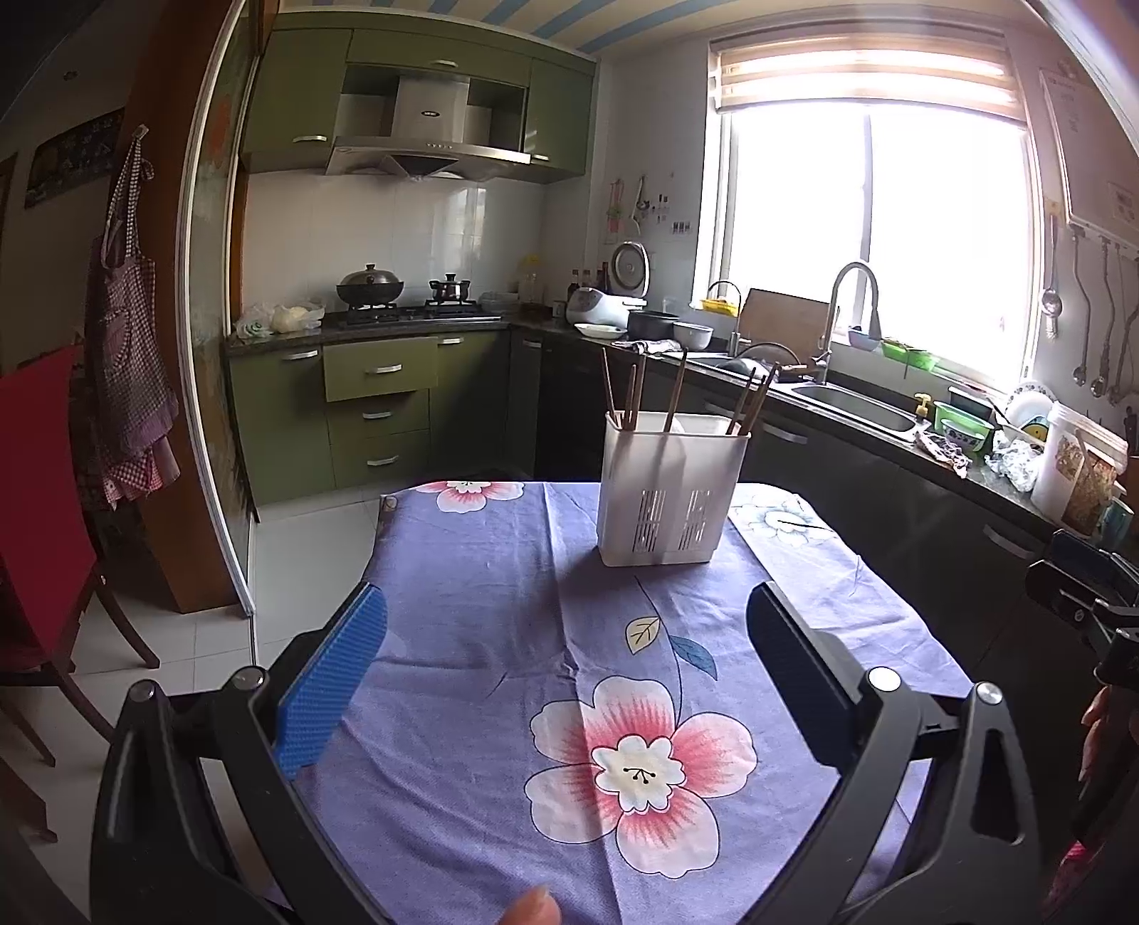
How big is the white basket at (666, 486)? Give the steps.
Real span ≈ 16.6 cm
Edge pixels: (665, 564), (679, 414)
Span in pixels = √((679 - 665)² + (564 - 414)²) = 151 px
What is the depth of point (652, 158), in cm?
174.0
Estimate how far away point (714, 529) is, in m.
0.465
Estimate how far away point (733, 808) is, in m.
0.213
